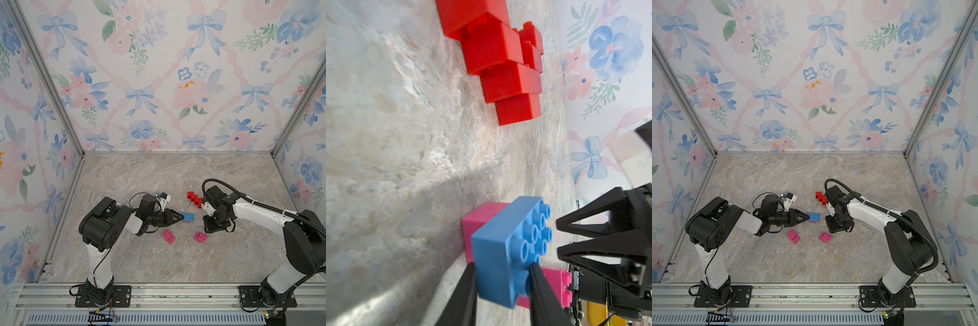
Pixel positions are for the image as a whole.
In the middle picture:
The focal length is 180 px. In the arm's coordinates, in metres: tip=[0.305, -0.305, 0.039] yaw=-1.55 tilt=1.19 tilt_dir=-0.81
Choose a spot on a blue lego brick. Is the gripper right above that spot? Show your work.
Blue lego brick: pixel (500, 251)
Spot straight below the gripper: (462, 262)
Error right in the image ≈ -0.017 m (as if seen from straight overhead; perspective puts the point's pixel right of the landing spot)
Error up in the image ≈ 0.011 m
Image right, in the arm's axes = (cos(yaw), sin(yaw)) = (cos(-1.55), sin(-1.55)) = (0.021, -1.000)
Image up, in the arm's axes = (-sin(yaw), cos(yaw)) = (1.000, 0.021)
Move = error right · image right + error up · image up = -0.017 · (0.021, -1.000) + 0.011 · (1.000, 0.021) = (0.011, 0.017) m
Target = tip + move = (0.305, -0.305) + (0.011, 0.017) = (0.316, -0.288) m
Distance to move = √(0.011² + 0.017²) = 0.02025 m
Lined up (within 0.02 m)? 0.02025 ≥ 0.02, so no
